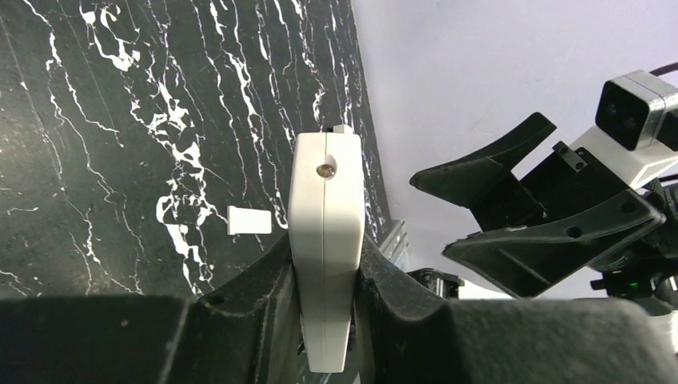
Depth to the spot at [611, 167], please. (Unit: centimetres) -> roughly 24.8 cm
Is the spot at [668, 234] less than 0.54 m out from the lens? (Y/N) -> Y
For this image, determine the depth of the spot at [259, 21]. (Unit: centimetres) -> roughly 39.0 cm
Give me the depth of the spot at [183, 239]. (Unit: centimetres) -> roughly 27.1 cm
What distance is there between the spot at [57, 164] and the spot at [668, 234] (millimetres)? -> roughly 424 mm
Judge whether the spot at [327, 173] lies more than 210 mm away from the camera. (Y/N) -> N
